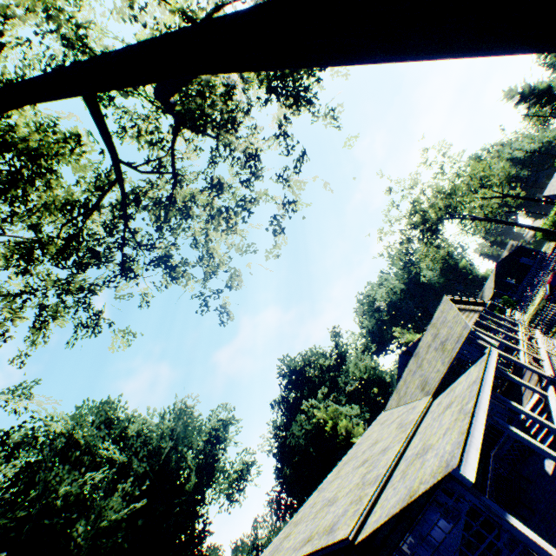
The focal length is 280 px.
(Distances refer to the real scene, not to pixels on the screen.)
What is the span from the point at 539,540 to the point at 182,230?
14.5 meters

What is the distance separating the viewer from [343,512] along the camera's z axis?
30.3 ft

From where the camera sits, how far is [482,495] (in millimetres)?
6094

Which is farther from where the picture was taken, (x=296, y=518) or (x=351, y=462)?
(x=351, y=462)

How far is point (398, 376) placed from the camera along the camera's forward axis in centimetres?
3931

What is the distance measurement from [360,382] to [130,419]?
115ft

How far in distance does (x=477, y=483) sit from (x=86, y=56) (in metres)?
21.5

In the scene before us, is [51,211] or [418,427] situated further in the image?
[418,427]

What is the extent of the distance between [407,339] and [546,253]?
3205cm

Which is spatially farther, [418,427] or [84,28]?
[418,427]

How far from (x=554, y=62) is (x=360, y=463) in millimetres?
107407

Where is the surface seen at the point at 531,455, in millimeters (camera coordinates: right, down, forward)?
(11807, 8283, 12961)

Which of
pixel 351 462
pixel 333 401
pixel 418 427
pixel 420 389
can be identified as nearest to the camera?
pixel 418 427

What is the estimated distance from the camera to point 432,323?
19.5m

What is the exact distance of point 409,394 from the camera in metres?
18.3

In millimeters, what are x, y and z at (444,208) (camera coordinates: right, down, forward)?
(21993, -9245, 36750)

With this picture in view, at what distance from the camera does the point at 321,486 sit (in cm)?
1498

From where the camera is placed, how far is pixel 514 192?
78.2m

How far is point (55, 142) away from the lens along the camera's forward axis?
25.0 ft

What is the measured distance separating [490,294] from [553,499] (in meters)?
67.0

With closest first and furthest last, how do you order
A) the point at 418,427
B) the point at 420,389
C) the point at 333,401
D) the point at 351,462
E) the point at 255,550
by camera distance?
the point at 418,427
the point at 351,462
the point at 420,389
the point at 333,401
the point at 255,550

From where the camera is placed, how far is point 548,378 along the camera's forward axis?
1248 cm

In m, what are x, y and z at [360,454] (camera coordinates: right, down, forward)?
(4.41, 9.39, 14.77)
